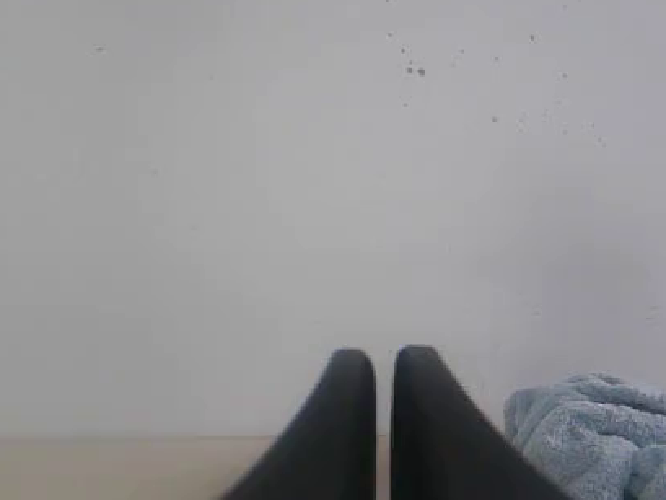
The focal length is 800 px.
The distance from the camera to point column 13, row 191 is 67.8 cm.
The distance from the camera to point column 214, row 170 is 67.1 cm.
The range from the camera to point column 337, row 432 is 8.9 cm.
